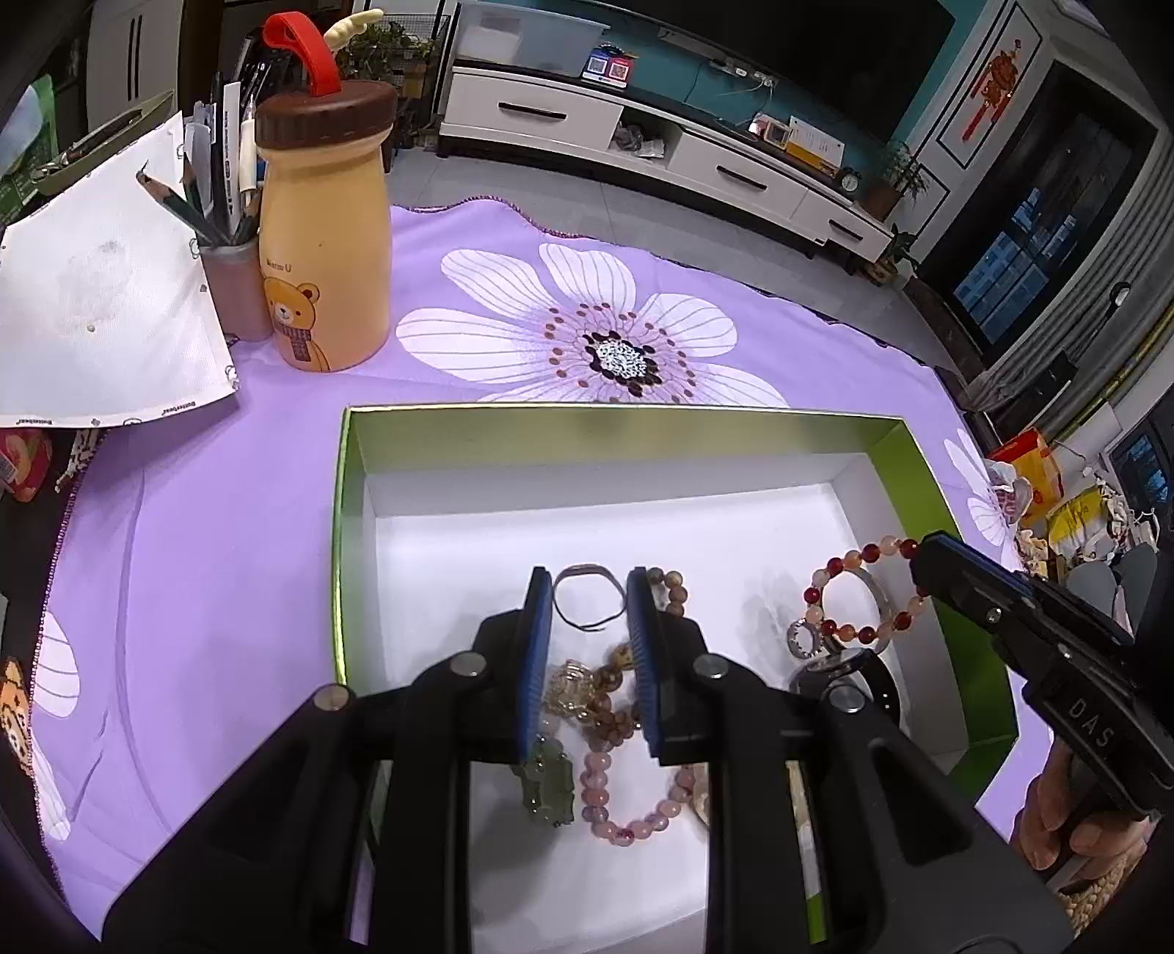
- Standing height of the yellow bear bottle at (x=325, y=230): 13.0 cm.
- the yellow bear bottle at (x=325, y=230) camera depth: 14.6 cm.
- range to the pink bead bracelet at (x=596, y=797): 13.5 cm.
